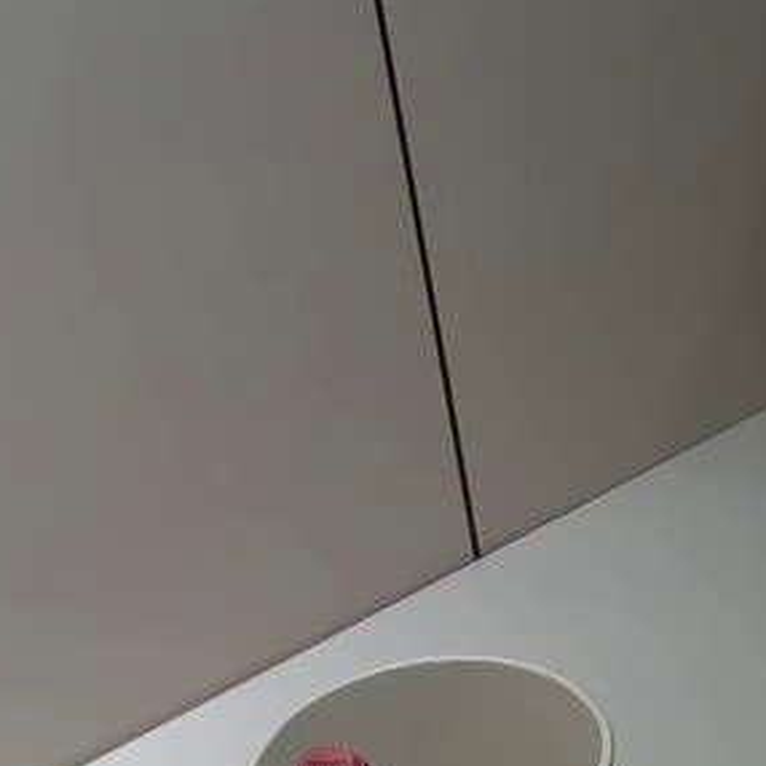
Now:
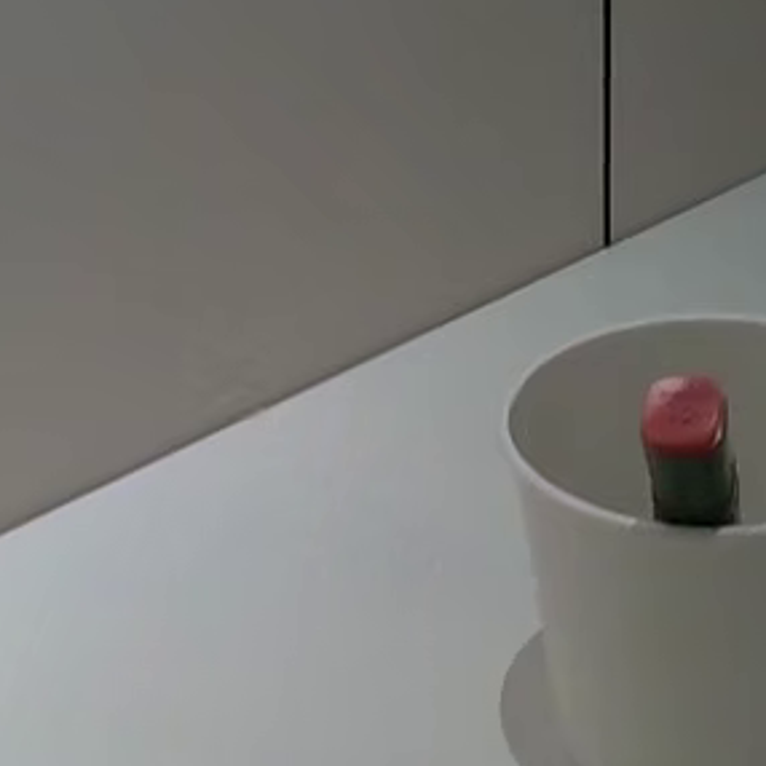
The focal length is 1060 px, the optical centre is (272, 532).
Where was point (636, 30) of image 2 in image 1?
[473, 374]
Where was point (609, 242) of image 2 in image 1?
[479, 554]
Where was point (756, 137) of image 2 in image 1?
[609, 453]
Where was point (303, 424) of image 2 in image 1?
[179, 747]
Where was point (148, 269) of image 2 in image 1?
[20, 611]
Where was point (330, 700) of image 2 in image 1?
out of view
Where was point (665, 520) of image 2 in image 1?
out of view
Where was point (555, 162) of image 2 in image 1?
[413, 489]
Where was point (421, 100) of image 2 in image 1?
[274, 447]
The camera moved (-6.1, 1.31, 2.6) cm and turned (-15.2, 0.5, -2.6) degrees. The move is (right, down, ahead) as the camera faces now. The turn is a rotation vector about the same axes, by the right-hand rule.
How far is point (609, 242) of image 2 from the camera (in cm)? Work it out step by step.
Same point in image 1: (479, 554)
Lens distortion: small
With the camera's turn undone = (479, 554) rotated by (15.2, -0.5, 2.6) degrees = (481, 277)
Parallax in x = 481 − 609 = -128 px
Pixels from centre = 481 − 272 = 209 px
Depth = (focal length × move right − pixels from centre × move ahead) / parallax = (1060 × (-6.1) − 209 × 2.6) / (-128) = (-6466 − 543.4) / (-128) = -7009.4 / (-128) = 54.8 cm
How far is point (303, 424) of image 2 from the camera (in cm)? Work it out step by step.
Same point in image 1: (179, 747)
Lens distortion: small
With the camera's turn undone = (179, 747) rotated by (15.2, -0.5, 2.6) degrees = (168, 458)
Parallax in x = 168 − 303 = -135 px
Pixels from centre = 168 − 272 = -104 px
Depth = (focal length × move right − pixels from centre × move ahead) / parallax = (1060 × (-6.1) − (-104) × 2.6) / (-135) = (-6466 − (-270.4)) / (-135) = -6195.6 / (-135) = 45.9 cm
